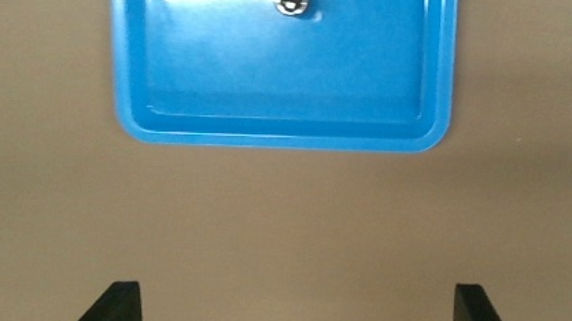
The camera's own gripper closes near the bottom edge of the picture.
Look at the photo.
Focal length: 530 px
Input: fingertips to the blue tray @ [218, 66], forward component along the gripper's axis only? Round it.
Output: 0.39m
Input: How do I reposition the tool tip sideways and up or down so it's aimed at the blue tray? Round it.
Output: 0.11m left, 0.08m up
